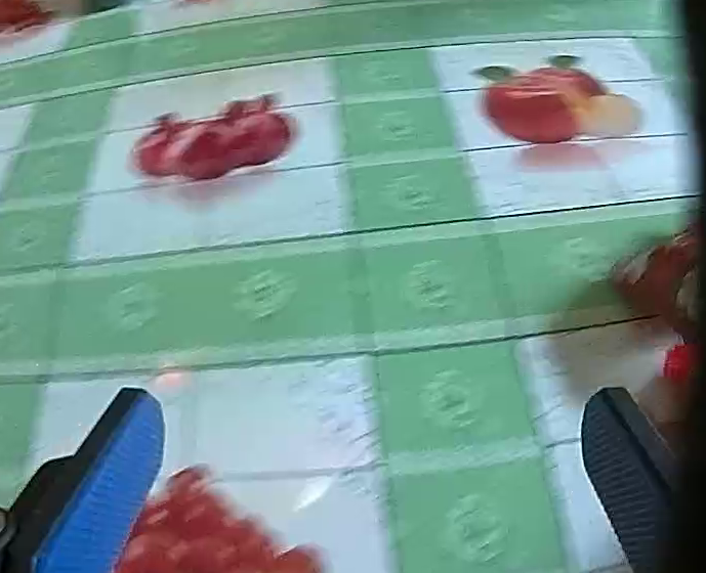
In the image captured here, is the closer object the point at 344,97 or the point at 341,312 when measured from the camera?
the point at 341,312

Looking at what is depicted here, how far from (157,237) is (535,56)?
0.238 m

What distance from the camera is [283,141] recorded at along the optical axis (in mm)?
314

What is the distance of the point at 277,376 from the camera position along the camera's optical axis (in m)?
0.236

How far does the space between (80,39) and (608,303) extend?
38.7 centimetres

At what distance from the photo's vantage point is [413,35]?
0.365 metres

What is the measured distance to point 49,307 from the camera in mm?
262

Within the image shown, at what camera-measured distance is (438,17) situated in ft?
1.232

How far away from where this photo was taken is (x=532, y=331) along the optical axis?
24.0 cm

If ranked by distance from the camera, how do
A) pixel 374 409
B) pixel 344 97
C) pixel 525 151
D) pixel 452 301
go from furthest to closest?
pixel 344 97, pixel 525 151, pixel 452 301, pixel 374 409

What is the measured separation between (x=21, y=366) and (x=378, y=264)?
0.531ft

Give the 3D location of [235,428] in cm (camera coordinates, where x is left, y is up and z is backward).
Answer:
(4.3, -5.2, -22.5)

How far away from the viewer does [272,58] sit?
361mm

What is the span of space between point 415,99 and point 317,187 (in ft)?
0.265

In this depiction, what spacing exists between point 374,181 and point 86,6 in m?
0.312

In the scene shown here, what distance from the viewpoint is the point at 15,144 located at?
335 mm

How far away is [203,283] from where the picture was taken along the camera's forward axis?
0.264 meters

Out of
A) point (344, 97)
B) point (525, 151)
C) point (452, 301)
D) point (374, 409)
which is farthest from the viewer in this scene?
point (344, 97)

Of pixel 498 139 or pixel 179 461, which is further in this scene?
pixel 498 139

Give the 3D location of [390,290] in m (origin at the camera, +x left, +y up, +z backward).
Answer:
(-0.015, -0.001, -0.256)

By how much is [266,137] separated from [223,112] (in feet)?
0.119

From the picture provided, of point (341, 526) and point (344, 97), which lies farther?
point (344, 97)

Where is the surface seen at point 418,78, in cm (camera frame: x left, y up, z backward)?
(-3.7, 11.7, -33.9)
